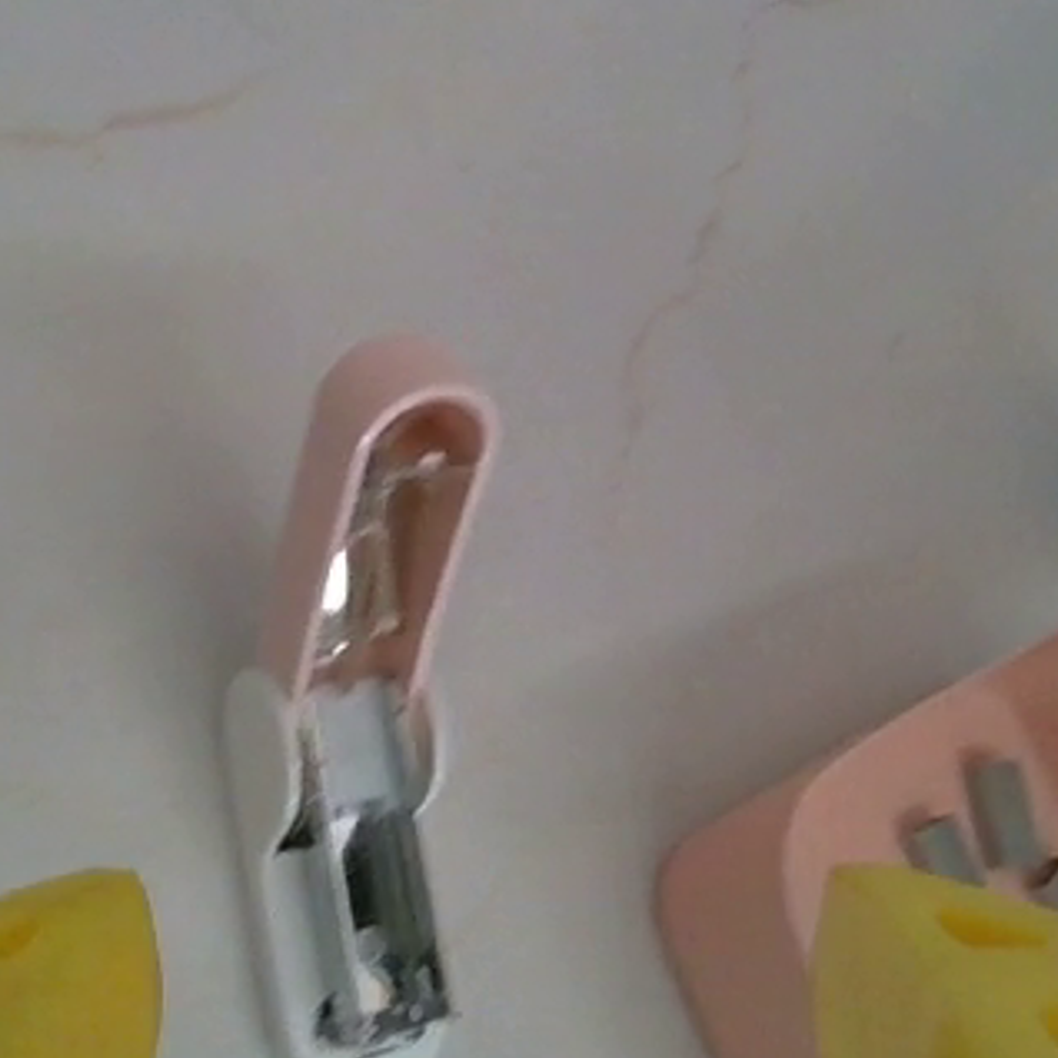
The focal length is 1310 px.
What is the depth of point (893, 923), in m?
0.080
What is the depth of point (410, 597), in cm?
19.9
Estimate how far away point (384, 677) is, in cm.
20.5
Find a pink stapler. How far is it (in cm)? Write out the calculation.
Location: (334, 716)
Edges: (227, 708), (439, 724)
Size in pixels = √((439 − 227)² + (724 − 708)²) = 213 px
Physical size ≈ 3.3 cm
Distance from the camera = focal length × physical size / size in pixels = 1310 × 3.3 / 213 = 20.3 cm
